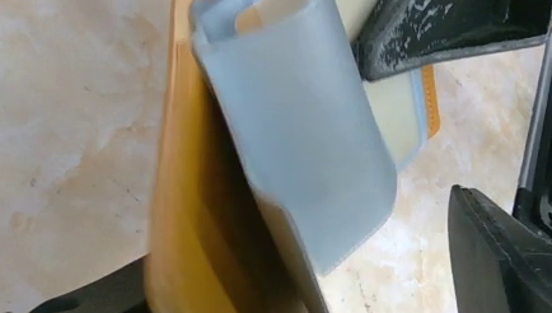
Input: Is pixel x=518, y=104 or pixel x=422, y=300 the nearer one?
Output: That would be pixel x=422, y=300.
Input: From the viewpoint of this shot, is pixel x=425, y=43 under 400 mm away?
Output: yes
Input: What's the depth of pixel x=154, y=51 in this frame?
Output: Looks like 286 mm.
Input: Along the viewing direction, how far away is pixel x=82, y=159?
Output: It's 253 mm away.
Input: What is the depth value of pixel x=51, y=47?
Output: About 261 mm.
